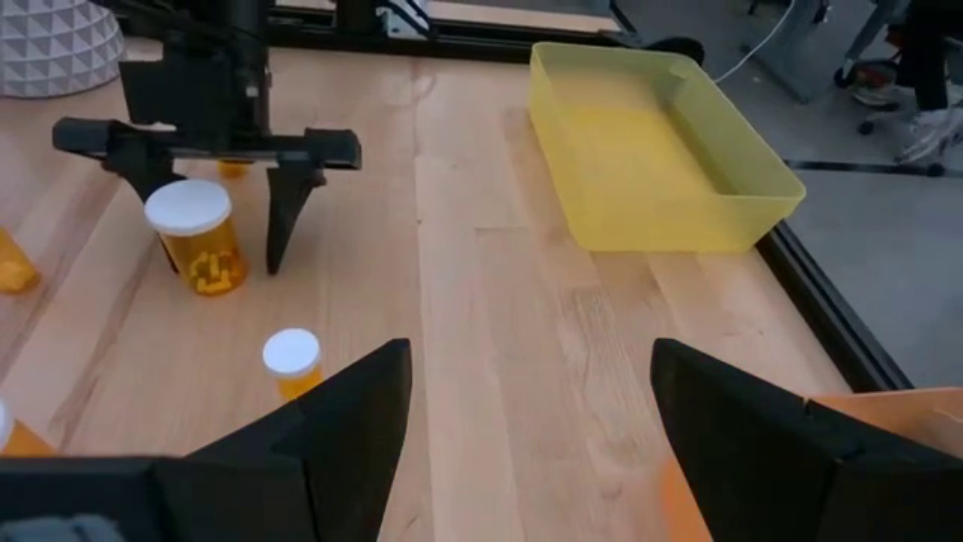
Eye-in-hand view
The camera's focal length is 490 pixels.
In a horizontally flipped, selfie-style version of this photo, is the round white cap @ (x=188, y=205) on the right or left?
Right.
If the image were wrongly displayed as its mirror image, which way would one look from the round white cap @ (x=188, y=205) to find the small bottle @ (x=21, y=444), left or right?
Right.
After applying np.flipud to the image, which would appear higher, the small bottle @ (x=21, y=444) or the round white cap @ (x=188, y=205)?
The small bottle.
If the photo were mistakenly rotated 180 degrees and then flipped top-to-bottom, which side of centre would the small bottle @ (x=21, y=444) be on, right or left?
Right.
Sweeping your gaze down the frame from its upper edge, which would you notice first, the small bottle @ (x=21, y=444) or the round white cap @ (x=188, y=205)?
The round white cap.
